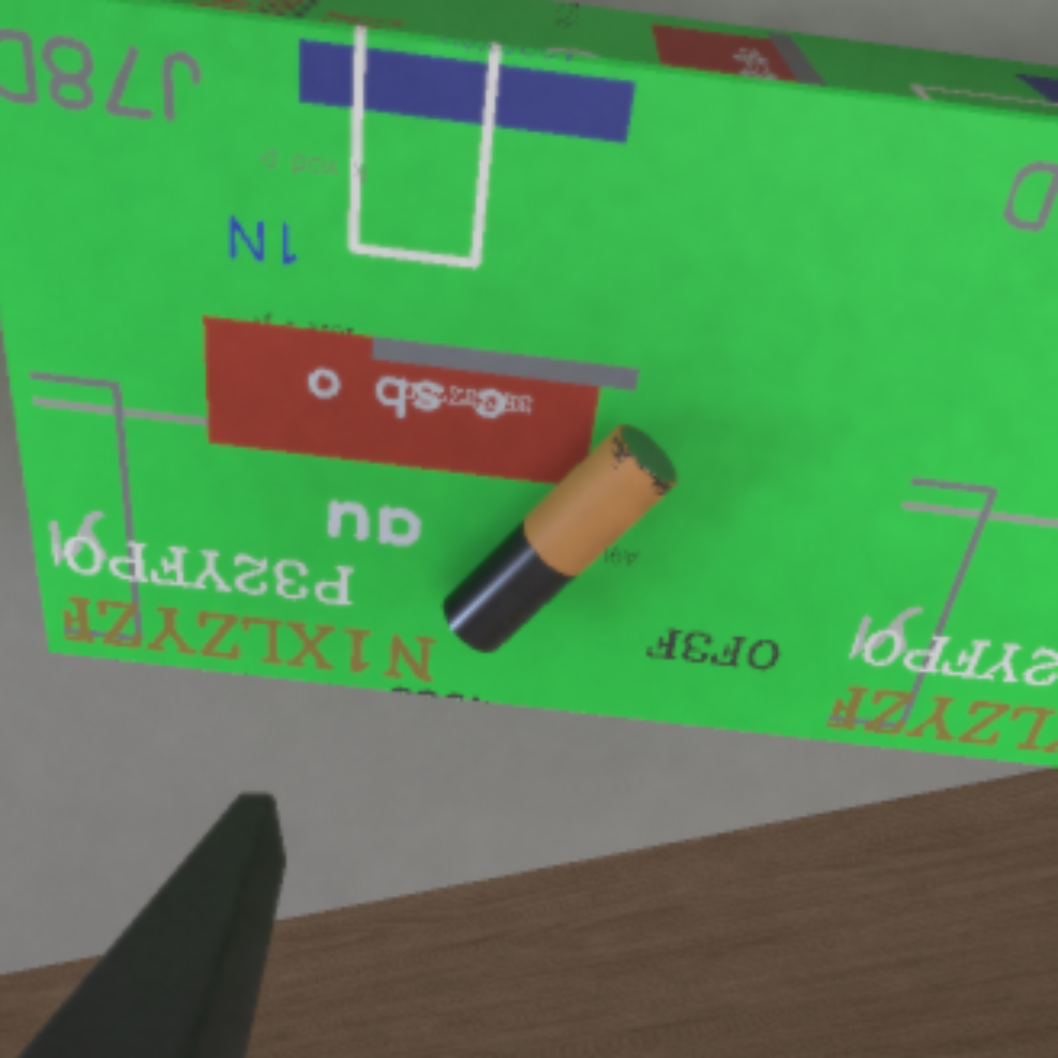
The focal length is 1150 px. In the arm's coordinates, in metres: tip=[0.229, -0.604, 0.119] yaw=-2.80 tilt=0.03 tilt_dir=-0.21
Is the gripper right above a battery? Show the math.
Battery: pixel (561, 538)
Spot straight below the gripper: (653, 480)
Error right in the picture ≈ -0.015 m
Error up in the picture ≈ -0.013 m
Picture right, in the arm's axes = (cos(yaw), sin(yaw)) = (cos(-2.80), sin(-2.80)) = (-0.942, -0.335)
Picture up, in the arm's axes = (-sin(yaw), cos(yaw)) = (0.335, -0.942)
Move = error right × picture right + error up × picture up = -0.015 × (-0.942, -0.335) + (-0.013) × (0.335, -0.942) = (0.010, 0.017) m
Goal = tip + move = (0.229, -0.604) + (0.010, 0.017) = (0.239, -0.587) m
Distance to move = √(0.010² + 0.017²) = 0.01972 m
Lined up (within 0.02 m)? 0.01972 < 0.02, so yes
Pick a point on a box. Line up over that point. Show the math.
Box: pixel (702, 255)
Spot straight below the gripper: (653, 480)
Error right in the picture ≈ 0.007 m
Error up in the picture ≈ 0.035 m
Picture right, in the arm's axes = (cos(yaw), sin(yaw)) = (cos(-2.80), sin(-2.80)) = (-0.942, -0.335)
Picture up, in the arm's axes = (-sin(yaw), cos(yaw)) = (0.335, -0.942)
Move = error right × picture right + error up × picture up = 0.007 × (-0.942, -0.335) + 0.035 × (0.335, -0.942) = (0.005, -0.035) m
Goal = tip + move = (0.229, -0.604) + (0.005, -0.035) = (0.234, -0.639) m
Distance to move = √(0.005² + (-0.035)²) = 0.035 m
Lined up before moving (within 0.02 m)? 0.035 ≥ 0.02, so no
